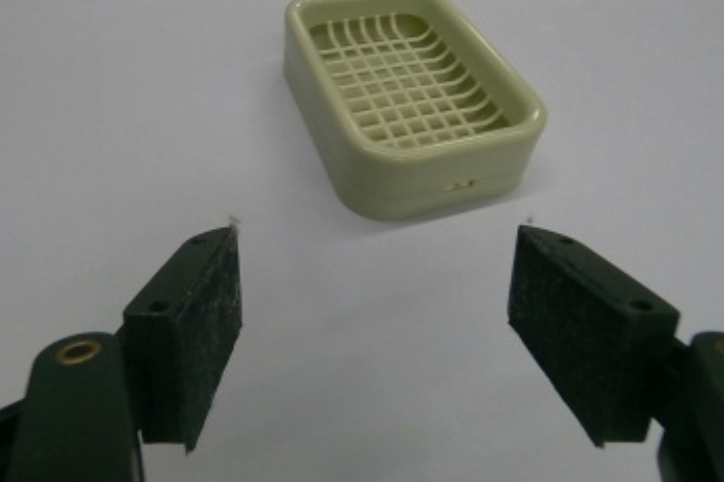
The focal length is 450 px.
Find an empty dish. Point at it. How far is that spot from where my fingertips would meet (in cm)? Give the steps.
Where the fingertips would meet: pixel (368, 261), depth ~ 11.4 cm
Empty dish: pixel (409, 97), depth ~ 20.4 cm
Forward = object depth - fingertip depth = 20.4 - 11.4 = 9.0 cm
Right of the fingertips ~ 2.6 cm
Down from the fingertips ~ -6.8 cm
Total distance = sqrt(forward**2 + right**2 + down**2) = sqrt(9.0**2 + 2.6**2 + (-6.8)**2) = 11.6 cm
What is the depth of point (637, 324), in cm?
6.7
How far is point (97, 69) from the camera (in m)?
0.232
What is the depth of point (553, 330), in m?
0.087
